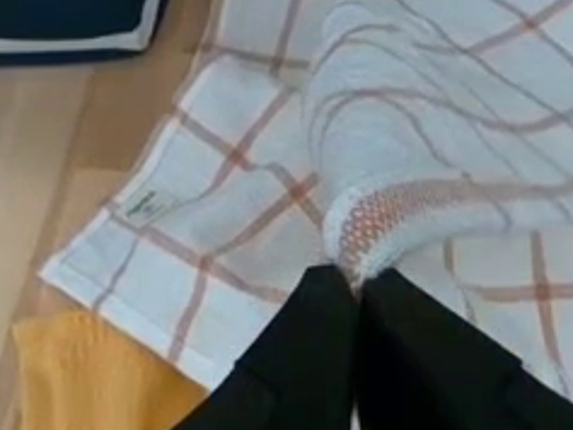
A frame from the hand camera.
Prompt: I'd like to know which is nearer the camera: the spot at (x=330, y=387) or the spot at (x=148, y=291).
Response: the spot at (x=330, y=387)

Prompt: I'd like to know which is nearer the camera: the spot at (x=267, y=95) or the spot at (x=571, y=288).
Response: the spot at (x=571, y=288)

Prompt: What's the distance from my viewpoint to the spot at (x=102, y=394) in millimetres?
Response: 392 mm

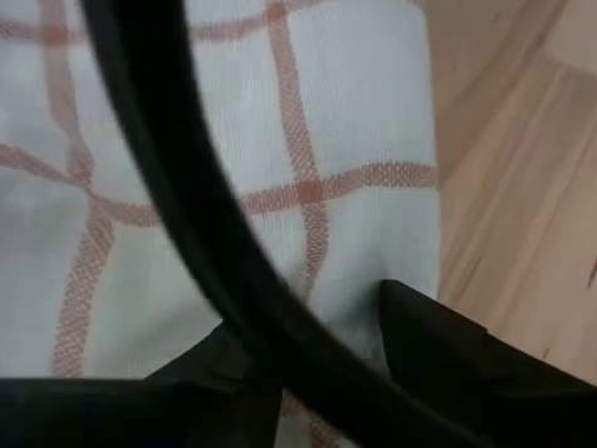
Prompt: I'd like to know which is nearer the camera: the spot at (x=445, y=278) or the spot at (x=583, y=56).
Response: the spot at (x=445, y=278)

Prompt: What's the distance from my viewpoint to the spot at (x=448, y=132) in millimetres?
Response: 135 mm

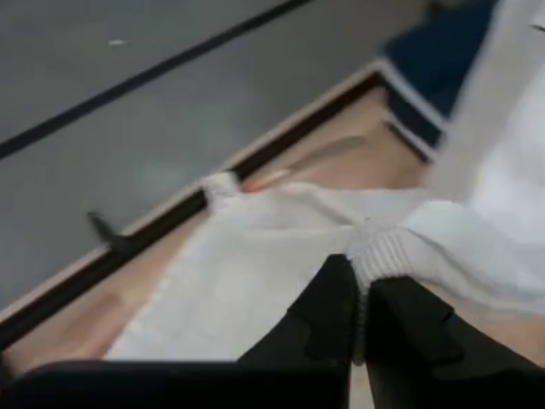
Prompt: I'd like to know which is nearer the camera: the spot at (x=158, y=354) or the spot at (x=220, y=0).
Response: the spot at (x=158, y=354)

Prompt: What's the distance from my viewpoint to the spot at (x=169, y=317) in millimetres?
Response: 489 mm

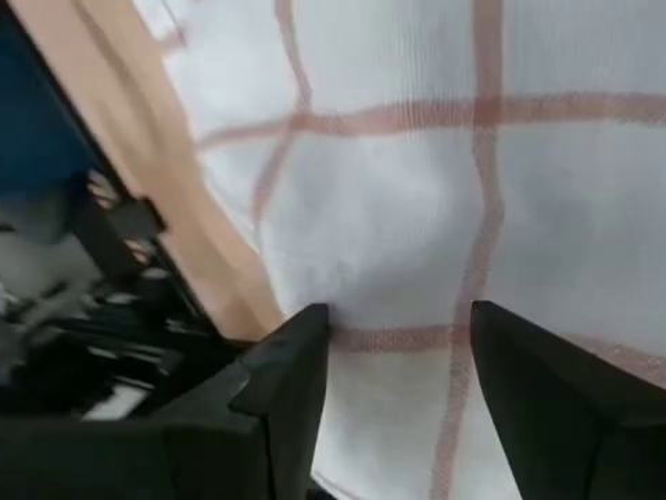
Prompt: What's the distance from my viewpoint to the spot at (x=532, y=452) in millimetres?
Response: 75 mm

